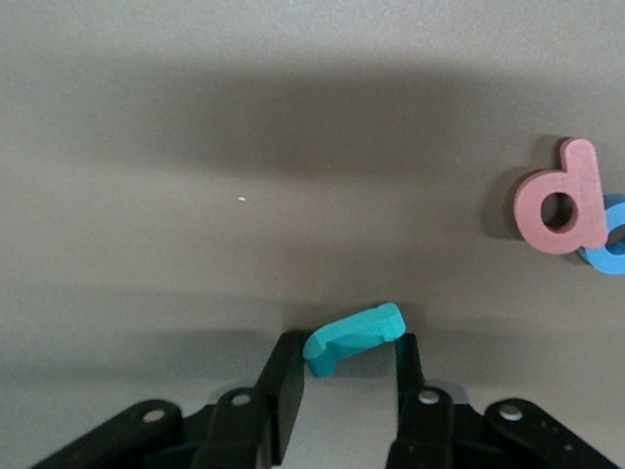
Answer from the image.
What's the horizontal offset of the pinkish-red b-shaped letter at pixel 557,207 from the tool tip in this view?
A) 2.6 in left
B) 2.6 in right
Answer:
B) 2.6 in right
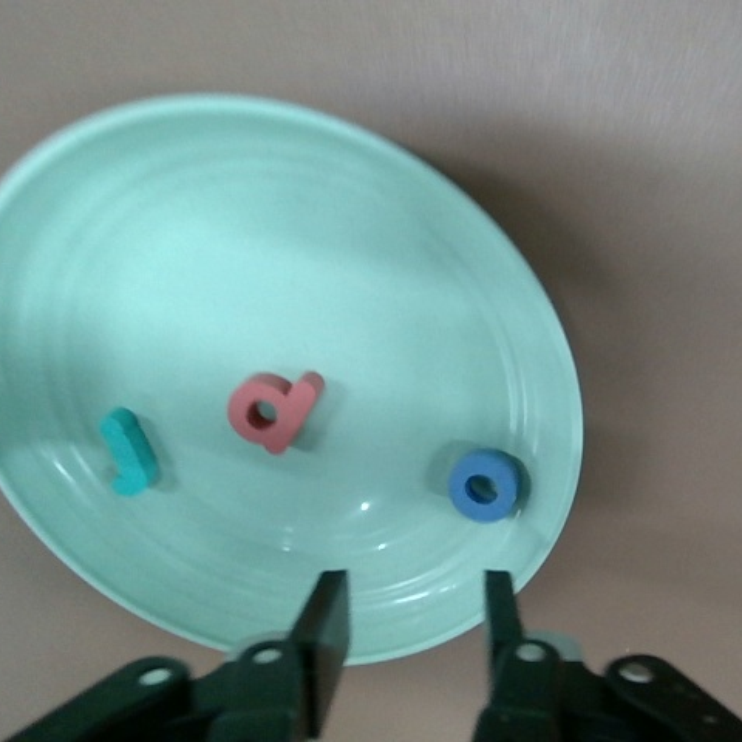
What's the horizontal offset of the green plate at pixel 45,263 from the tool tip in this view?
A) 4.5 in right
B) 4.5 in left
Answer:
B) 4.5 in left
